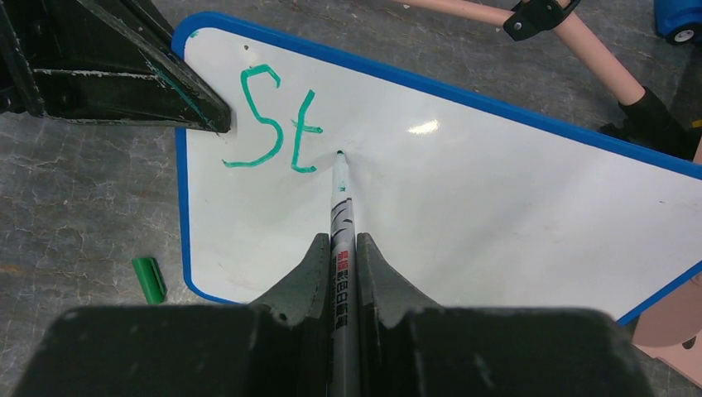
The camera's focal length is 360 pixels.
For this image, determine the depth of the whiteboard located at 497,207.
19.9 centimetres.
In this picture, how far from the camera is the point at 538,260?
21.9 centimetres.
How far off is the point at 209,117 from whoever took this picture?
17.3 centimetres.
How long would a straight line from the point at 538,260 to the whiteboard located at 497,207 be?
5.2 centimetres.
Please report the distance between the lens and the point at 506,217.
20.3 centimetres.
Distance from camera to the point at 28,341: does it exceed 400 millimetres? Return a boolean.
False
